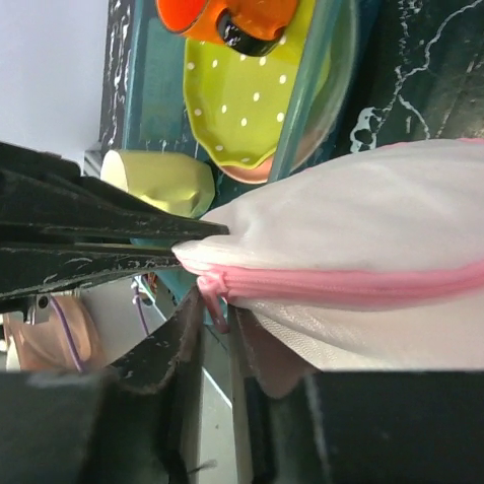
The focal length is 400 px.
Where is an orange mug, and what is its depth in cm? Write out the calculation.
Position in the image: (250, 25)
Edges: (165, 27), (284, 27)
Size in the image = 284 - 165 = 119 px
Physical size ≈ 9.3 cm
Distance = focal length · physical size / size in the image = 400 · 9.3 / 119 = 31.3 cm
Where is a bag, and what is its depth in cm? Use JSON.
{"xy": [388, 258], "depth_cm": 12.6}
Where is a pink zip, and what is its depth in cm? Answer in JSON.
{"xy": [331, 288], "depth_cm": 12.4}
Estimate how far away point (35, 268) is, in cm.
13.1
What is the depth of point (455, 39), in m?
0.24
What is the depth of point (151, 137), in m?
0.46
